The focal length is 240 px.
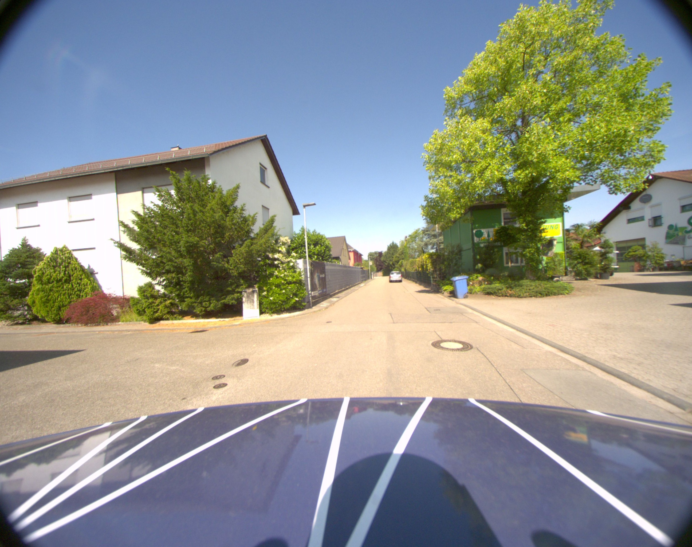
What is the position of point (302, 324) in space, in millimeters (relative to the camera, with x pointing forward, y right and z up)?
(8350, -1545, -1673)

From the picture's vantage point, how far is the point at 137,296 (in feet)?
31.9

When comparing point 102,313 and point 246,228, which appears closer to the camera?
point 246,228

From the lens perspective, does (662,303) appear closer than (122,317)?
Yes

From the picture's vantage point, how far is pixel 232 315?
10.3m

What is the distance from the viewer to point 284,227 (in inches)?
751

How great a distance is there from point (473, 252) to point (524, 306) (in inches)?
392

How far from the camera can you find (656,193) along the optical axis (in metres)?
25.0

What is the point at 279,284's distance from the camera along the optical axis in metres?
9.75

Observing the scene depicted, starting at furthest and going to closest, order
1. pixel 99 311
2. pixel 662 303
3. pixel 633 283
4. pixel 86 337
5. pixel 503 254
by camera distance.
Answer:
pixel 503 254 → pixel 633 283 → pixel 99 311 → pixel 86 337 → pixel 662 303

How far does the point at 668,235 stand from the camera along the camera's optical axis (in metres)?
24.1

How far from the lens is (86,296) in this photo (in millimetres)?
11519

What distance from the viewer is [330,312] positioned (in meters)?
10.6

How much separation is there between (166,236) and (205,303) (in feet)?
9.03

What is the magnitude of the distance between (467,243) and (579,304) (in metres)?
11.5

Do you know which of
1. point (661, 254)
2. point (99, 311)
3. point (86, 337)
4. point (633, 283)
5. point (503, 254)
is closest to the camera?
point (86, 337)

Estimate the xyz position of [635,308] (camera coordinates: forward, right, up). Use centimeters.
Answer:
(711, 842, -96)

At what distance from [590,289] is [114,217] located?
23.0 metres

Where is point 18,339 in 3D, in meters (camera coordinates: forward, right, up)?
(9.16, -12.41, -2.38)

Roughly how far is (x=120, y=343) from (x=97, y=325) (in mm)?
4920

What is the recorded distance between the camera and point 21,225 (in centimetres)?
1335

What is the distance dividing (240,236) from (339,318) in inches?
189
